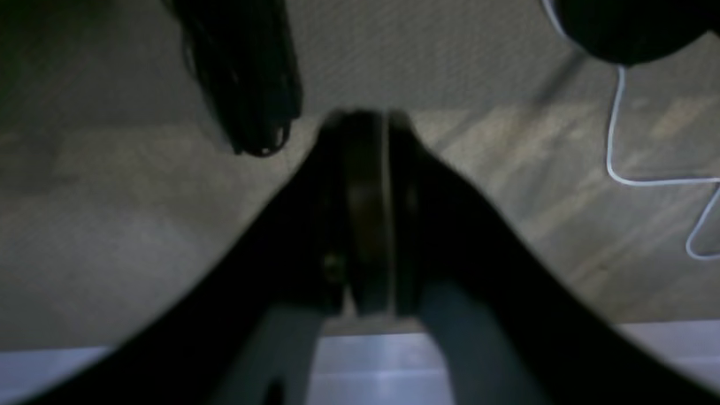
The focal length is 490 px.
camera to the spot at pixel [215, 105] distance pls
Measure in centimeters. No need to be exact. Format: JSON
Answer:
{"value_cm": 61}
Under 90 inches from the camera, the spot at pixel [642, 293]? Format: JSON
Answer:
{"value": true}
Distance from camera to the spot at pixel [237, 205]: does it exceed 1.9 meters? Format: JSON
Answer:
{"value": false}
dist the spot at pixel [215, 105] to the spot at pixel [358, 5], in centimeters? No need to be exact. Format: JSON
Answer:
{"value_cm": 22}
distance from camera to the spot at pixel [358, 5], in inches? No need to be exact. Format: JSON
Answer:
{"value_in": 22}
